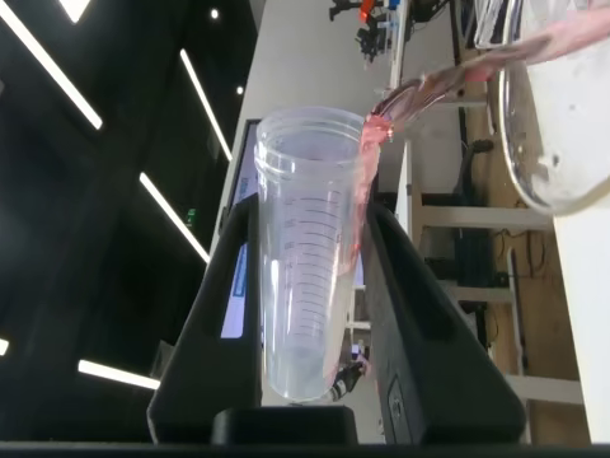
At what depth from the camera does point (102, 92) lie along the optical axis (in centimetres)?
493.6

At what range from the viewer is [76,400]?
5311mm

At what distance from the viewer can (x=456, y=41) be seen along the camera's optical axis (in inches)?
167.29

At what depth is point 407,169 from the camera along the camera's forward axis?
1615mm

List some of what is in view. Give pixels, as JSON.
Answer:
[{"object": "tube", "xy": [308, 255]}]

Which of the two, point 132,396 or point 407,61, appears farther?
point 132,396

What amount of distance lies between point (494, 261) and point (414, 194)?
5.054 ft

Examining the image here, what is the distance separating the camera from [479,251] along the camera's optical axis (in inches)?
113.37

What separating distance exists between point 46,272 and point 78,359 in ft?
4.40

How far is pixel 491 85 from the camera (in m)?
3.00

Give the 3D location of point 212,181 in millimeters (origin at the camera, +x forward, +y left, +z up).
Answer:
(6979, 1596, 821)

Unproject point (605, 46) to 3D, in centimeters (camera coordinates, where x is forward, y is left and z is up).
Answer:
(26.6, -18.6, 11.3)

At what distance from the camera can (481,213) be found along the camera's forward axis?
1589mm

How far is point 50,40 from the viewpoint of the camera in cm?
426.4

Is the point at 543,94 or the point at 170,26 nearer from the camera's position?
the point at 543,94

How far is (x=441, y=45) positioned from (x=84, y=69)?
13.255 feet

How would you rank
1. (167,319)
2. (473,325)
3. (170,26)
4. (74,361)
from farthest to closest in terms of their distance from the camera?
(167,319)
(170,26)
(74,361)
(473,325)

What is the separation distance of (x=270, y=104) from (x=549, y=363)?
3347mm
